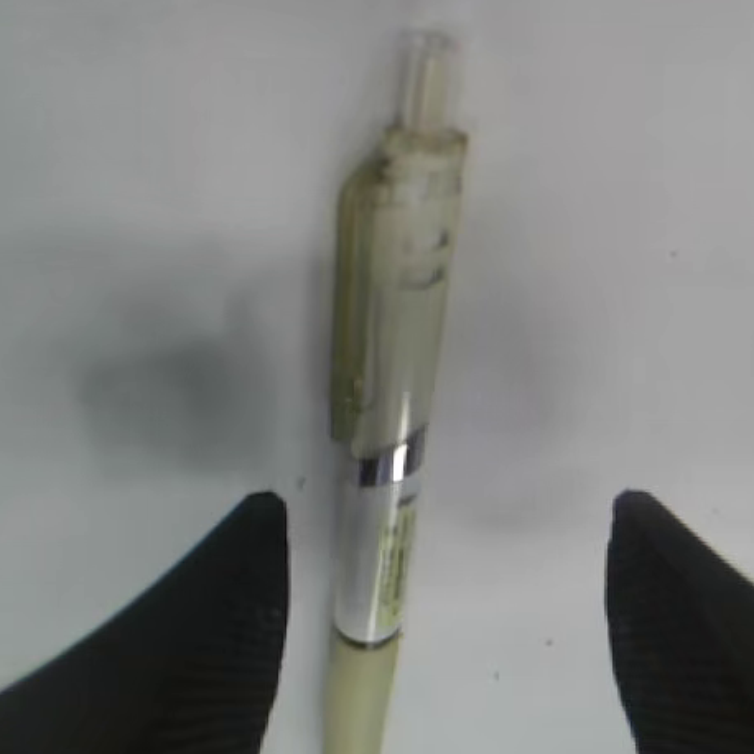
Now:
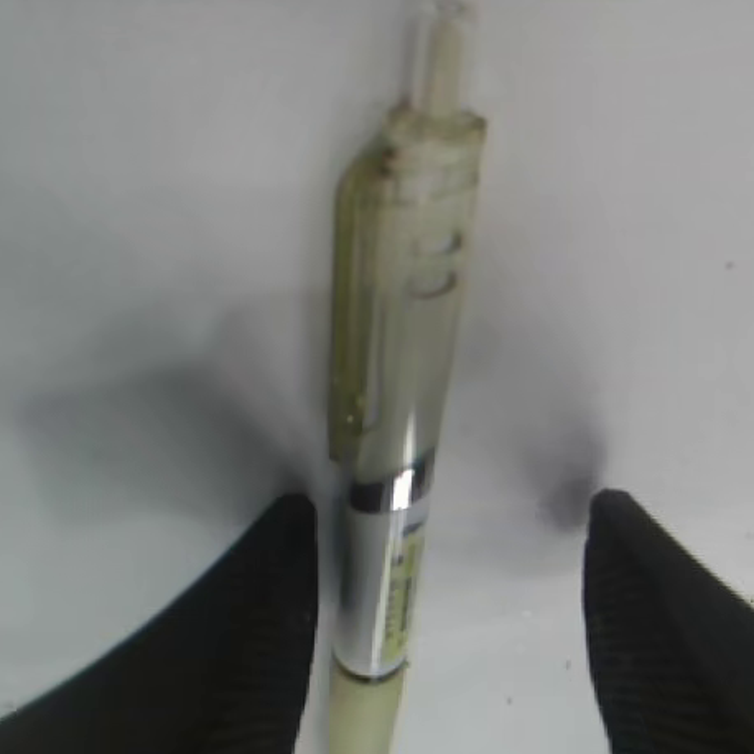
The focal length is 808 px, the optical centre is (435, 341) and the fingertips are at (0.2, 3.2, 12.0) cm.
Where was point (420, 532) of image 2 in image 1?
[413, 505]
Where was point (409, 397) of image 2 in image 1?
[402, 378]
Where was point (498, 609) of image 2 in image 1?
[485, 583]
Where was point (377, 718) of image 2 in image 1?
[374, 684]
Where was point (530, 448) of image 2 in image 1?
[517, 427]
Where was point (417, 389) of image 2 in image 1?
[409, 371]
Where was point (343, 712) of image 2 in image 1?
[342, 676]
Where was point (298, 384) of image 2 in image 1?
[304, 356]
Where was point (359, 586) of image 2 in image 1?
[358, 555]
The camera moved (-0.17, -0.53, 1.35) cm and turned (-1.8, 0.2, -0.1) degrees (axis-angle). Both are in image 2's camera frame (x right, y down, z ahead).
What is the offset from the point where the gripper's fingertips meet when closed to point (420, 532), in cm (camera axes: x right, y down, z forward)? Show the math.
Match in image 1: (413, 505)
Lens distortion: small
With the camera's turn undone = (413, 505) rotated by (1.8, -0.2, 0.1) degrees = (410, 479)
Parallax in y = 479 - 532 = -53 px
Pixels from centre = 479 - 341 = 138 px
Depth = (focal length * move down - pixels from centre * move ahead) / parallax = (808 * (-0.53) - 138 * 1.35) / (-53) = (-428.24 - 186.3) / (-53) = -614.54 / (-53) = 11.6 cm
Right of the camera = (x - centre x) * depth / focal length = (420 - 435) * 11.6 / 808 = -0.2 cm
Down from the camera = (y - centre y) * depth / focal length = (532 - 341) * 11.6 / 808 = 2.7 cm
Offset = (right, down, depth) - fingertips = (-0.2, 2.7, 11.6) - (0.2, 3.2, 12.0) = (-0.4, -0.5, -0.4) cm
Between the fingers? yes
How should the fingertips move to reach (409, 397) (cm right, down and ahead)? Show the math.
Match in image 1: (402, 378)
Lens distortion: small
With the camera's turn undone = (402, 378) rotated by (1.8, -0.2, 0.1) degrees = (399, 353)
Parallax in y = 353 - 397 = -44 px
Pixels from centre = 353 - 341 = 12 px
Depth = (focal length * move down - pixels from centre * move ahead) / parallax = (808 * (-0.53) - 12 * 1.35) / (-44) = (-428.24 - 16.2) / (-44) = -444.44 / (-44) = 10.1 cm
Right of the camera = (x - centre x) * depth / focal length = (409 - 435) * 10.1 / 808 = -0.3 cm
Down from the camera = (y - centre y) * depth / focal length = (397 - 341) * 10.1 / 808 = 0.7 cm
Offset = (right, down, depth) - fingertips = (-0.3, 0.7, 10.1) - (0.2, 3.2, 12.0) = (-0.5, -2.5, -1.9) cm
Between the fingers? no
